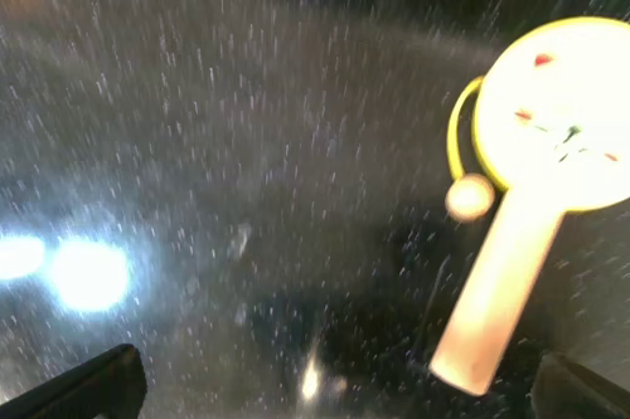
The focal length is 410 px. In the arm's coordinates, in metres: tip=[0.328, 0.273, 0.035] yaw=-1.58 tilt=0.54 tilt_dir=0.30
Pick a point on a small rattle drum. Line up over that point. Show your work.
Small rattle drum: at (575, 113)
Spot straight below the gripper: (358, 328)
Offset right in the picture ≈ 0.056 m
Offset up in the picture ≈ 0.062 m
Picture right, in the arm's axes = (cos(yaw), sin(yaw)) = (cos(-1.58), sin(-1.58)) = (-0.009, -1.000)
Picture up, in the arm's axes = (-sin(yaw), cos(yaw)) = (1.000, -0.009)
Move = offset right · picture right + offset up · picture up = 0.056 · (-0.009, -1.000) + 0.062 · (1.000, -0.009) = (0.061, -0.057) m
Goal = tip + move = (0.328, 0.273) + (0.061, -0.057) = (0.389, 0.216) m
Length of the move = √(0.061² + (-0.057)²) = 0.083 m
Lined up before moving (within 0.02 m)? 0.083 ≥ 0.02, so no
